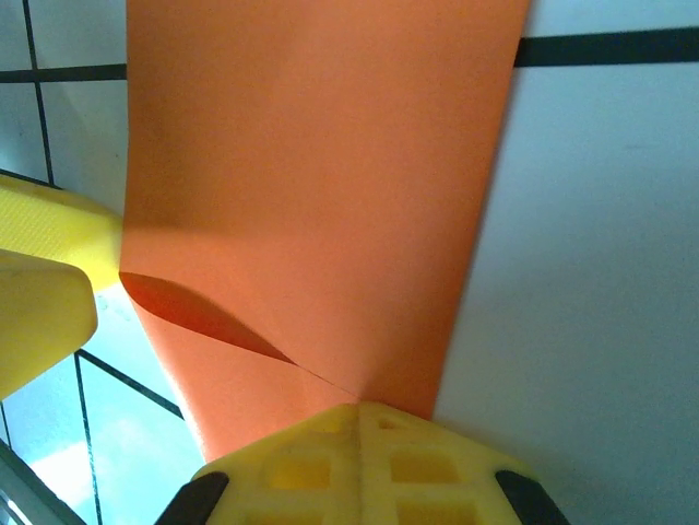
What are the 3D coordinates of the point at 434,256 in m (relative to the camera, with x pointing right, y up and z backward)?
(0.015, 0.002, -0.077)

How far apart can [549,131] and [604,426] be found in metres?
0.046

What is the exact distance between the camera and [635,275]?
0.200 feet

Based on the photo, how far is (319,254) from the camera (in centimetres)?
9.1

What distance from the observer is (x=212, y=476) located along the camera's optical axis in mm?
64

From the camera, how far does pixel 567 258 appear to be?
0.214 ft

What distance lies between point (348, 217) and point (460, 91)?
3.0cm

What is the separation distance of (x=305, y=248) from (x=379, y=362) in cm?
2.9

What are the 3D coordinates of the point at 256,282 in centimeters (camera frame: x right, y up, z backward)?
(-2.2, -0.4, -10.3)

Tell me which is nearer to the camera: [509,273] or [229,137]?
[509,273]

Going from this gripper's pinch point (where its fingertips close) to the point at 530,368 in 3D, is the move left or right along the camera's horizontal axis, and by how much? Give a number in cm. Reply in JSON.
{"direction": "right", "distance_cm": 2.8}

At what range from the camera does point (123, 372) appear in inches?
5.96

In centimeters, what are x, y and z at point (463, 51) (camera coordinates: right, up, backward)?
(1.8, 3.3, -6.7)

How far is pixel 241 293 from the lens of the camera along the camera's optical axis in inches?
4.19

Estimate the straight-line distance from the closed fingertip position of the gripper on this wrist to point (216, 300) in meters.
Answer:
0.048

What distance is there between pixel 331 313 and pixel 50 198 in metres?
0.090

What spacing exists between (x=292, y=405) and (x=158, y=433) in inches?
2.75

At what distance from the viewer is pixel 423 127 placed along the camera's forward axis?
0.073 m

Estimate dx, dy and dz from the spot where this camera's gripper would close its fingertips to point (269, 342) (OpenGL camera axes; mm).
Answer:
(-22, 16, -12)

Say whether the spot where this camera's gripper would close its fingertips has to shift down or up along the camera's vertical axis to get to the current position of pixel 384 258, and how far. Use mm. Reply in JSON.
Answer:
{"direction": "up", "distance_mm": 36}

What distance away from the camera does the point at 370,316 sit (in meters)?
0.087

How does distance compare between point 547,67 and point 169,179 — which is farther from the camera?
point 169,179

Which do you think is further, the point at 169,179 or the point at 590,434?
the point at 169,179

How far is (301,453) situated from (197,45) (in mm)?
89

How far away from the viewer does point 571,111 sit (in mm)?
61
